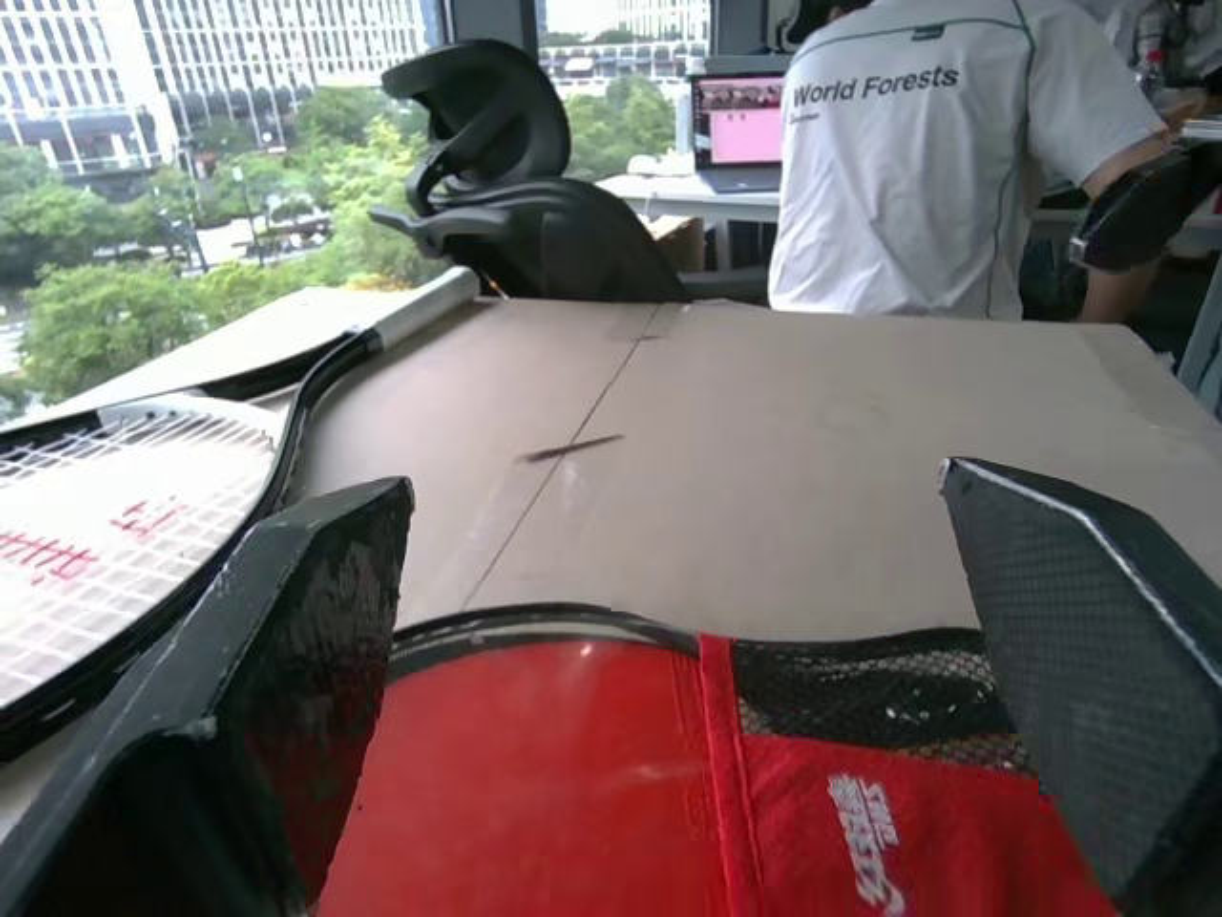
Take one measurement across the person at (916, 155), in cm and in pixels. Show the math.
Actual size ≈ 41.6 cm
Opposite edges: (783, 150), (1143, 164)
Size in pixels = √((1143 - 783)² + (164 - 150)²) = 360 px
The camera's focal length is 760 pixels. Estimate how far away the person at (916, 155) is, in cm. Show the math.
Distance = focal length × actual size / size in pixels = 760 × 41.6 / 360 = 87.8 cm
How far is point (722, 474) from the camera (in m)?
0.406
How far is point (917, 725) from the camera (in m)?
0.242
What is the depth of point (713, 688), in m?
0.256
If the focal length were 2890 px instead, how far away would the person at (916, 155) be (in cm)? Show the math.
Distance = focal length × actual size / size in pixels = 2890 × 41.6 / 360 = 334.0 cm
